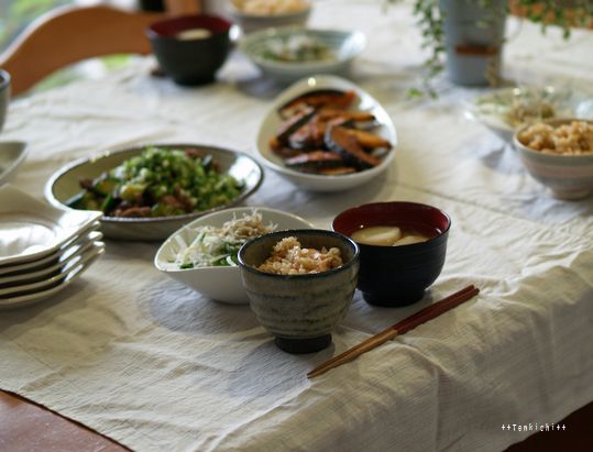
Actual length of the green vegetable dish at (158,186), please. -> around 0.20 m
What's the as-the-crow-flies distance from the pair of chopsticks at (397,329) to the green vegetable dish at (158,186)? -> around 0.39 m
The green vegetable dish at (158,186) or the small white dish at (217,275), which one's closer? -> the small white dish
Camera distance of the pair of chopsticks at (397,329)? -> around 1.28 m
